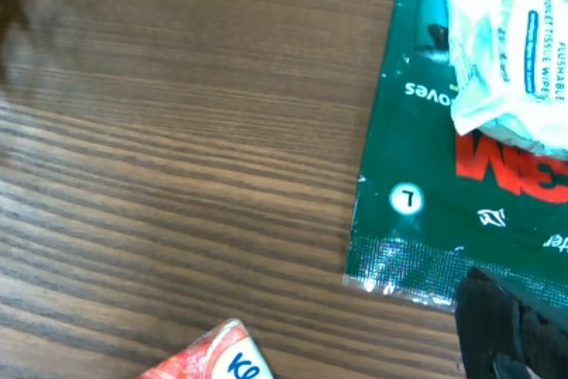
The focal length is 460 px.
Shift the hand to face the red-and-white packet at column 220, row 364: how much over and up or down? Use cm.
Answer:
0 to the right, then 8 down
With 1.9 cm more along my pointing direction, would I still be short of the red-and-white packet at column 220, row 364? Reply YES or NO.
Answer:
YES
